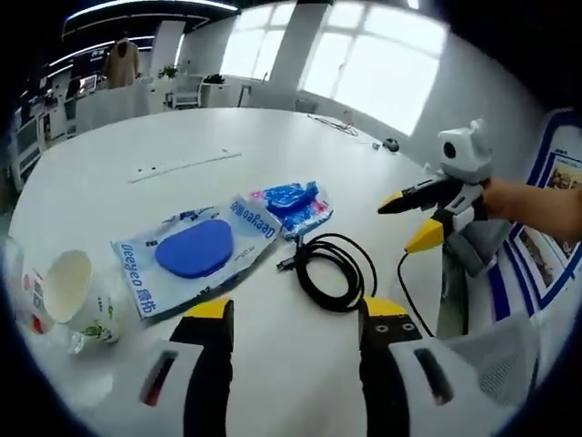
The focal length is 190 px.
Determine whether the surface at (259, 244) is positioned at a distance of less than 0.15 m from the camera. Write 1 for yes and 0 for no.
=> 0
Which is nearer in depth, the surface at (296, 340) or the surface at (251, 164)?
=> the surface at (296, 340)
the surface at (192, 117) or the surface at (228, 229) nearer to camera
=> the surface at (228, 229)
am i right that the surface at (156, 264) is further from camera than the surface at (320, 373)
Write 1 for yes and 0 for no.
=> 1
